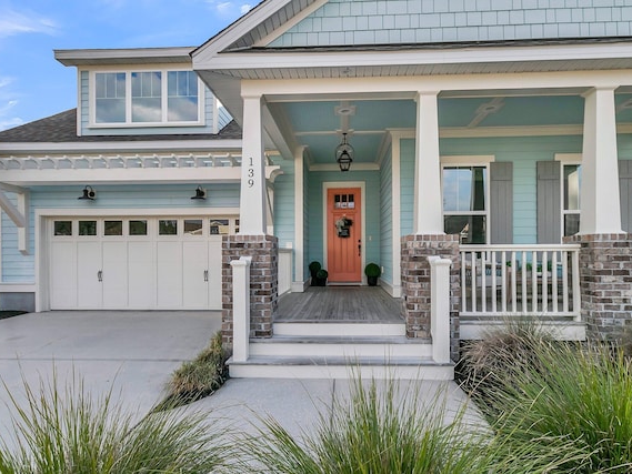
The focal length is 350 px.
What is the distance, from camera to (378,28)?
4.17 metres

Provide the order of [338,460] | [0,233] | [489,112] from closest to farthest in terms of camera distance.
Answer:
[338,460] < [489,112] < [0,233]

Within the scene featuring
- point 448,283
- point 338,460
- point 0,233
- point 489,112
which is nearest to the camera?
point 338,460

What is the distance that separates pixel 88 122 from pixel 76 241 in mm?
2666

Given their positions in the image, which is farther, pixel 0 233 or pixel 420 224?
pixel 0 233

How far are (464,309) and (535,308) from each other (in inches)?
34.2

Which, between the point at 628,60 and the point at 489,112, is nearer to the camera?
the point at 628,60

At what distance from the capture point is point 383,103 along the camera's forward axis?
16.2 ft

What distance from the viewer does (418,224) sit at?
3915 mm

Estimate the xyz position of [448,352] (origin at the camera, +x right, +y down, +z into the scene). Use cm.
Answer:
(141, 123, 365)

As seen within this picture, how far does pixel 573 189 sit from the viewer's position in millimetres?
5985

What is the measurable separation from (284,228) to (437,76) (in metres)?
4.09

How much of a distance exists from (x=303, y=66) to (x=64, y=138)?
21.3 feet

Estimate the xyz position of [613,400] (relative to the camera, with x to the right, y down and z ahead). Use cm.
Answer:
(140, 76, 158)

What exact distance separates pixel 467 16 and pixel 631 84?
2032mm

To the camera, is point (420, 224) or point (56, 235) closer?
point (420, 224)

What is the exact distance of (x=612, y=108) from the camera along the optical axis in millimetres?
3818

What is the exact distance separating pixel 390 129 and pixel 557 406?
508cm

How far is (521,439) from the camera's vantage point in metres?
1.63

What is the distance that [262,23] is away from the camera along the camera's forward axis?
13.4 feet

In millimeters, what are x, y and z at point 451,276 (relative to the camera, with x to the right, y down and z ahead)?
(1504, 442, 3803)

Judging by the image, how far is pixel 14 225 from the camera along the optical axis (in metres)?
7.80

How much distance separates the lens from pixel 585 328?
13.0 ft
